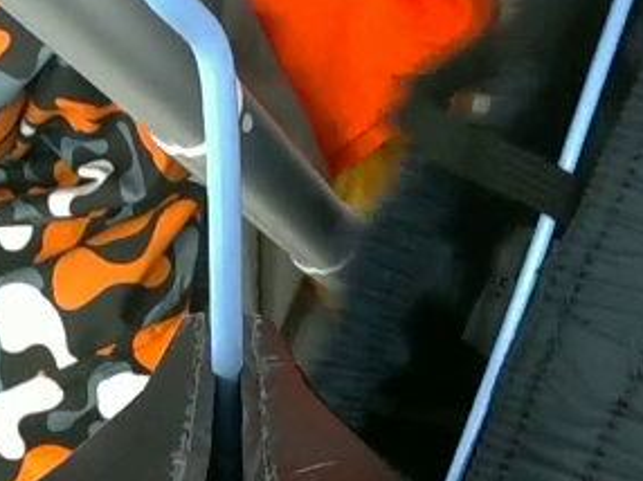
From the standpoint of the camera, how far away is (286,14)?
46.3 cm

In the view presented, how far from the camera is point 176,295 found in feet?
1.221

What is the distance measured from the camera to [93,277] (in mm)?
355

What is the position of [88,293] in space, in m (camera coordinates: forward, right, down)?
(0.355, -0.096, 0.022)

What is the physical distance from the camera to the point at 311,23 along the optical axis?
0.462 metres

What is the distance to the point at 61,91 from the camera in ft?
1.009

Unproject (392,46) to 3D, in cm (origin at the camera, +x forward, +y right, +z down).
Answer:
(46.1, 3.5, -9.8)

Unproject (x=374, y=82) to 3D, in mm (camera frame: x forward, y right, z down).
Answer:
(462, 26, -80)

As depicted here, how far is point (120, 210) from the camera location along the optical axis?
1.148 feet

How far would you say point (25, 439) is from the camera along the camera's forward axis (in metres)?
0.350

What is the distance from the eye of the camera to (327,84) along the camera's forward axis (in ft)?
1.510

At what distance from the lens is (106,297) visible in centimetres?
35.6

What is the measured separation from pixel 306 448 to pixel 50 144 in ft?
0.910
